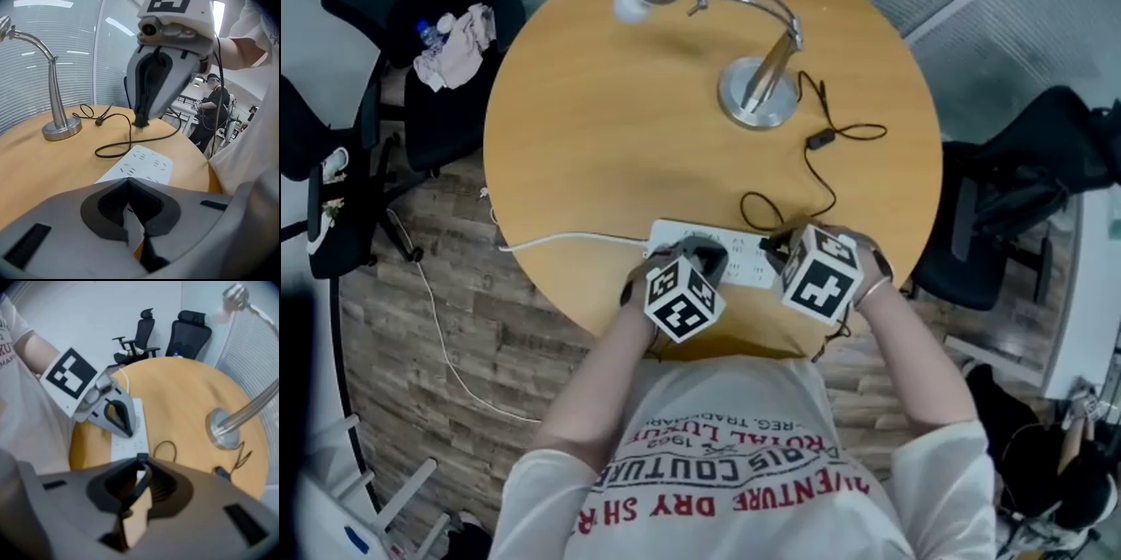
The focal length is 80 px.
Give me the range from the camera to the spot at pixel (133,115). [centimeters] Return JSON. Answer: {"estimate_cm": 47.4}
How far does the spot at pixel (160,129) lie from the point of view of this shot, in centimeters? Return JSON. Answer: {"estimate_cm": 35.8}
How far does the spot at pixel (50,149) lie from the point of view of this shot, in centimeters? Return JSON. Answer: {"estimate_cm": 14.5}
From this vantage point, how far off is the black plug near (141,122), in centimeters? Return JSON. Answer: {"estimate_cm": 11.6}
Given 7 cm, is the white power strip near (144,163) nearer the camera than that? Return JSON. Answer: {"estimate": false}
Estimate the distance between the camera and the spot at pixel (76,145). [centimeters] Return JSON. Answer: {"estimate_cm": 18.4}
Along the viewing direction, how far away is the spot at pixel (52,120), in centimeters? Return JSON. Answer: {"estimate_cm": 28.1}
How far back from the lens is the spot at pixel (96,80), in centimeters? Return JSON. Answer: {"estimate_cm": 64.4}
